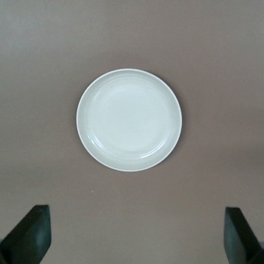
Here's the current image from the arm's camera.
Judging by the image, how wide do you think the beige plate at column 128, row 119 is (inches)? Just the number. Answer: 7.9
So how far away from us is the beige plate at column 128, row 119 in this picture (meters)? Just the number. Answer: 0.575
